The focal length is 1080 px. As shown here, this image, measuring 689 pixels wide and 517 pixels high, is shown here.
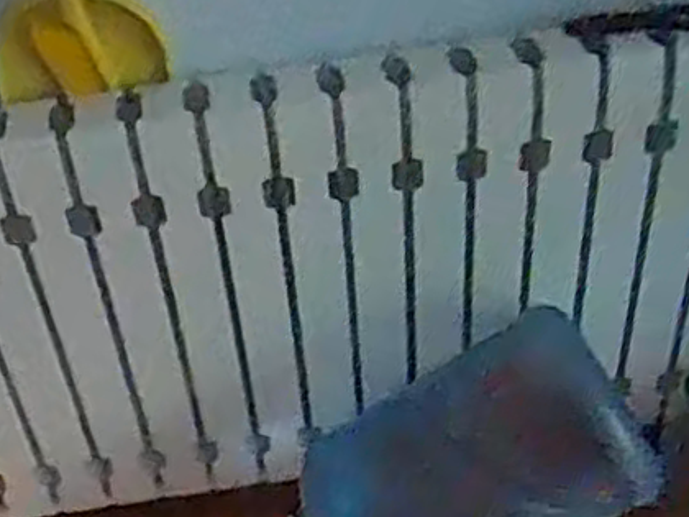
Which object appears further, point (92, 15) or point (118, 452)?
point (118, 452)

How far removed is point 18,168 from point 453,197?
46.8cm

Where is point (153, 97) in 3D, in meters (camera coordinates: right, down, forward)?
(-0.198, -0.165, 1.122)

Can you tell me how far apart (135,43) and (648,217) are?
0.618 metres

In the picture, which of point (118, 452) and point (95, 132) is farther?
point (118, 452)

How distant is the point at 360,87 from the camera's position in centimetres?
113.9

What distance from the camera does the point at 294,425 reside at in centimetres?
137.4

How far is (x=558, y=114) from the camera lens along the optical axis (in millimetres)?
1166

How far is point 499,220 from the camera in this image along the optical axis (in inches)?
48.78

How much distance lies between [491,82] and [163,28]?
1.133ft

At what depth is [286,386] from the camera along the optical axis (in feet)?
4.415

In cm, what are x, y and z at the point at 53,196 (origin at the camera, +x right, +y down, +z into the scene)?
(-31.1, -6.6, 114.3)

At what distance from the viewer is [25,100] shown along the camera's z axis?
1.132m

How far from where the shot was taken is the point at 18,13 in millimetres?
1074

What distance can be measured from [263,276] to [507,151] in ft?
0.994

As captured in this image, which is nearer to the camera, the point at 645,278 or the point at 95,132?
the point at 95,132

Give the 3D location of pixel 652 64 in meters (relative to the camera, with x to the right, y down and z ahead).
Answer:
(0.323, -0.202, 1.171)

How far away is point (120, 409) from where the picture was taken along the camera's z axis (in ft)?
4.315

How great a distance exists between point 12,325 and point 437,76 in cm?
55.3

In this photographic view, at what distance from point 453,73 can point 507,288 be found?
288mm

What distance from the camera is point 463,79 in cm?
113.9
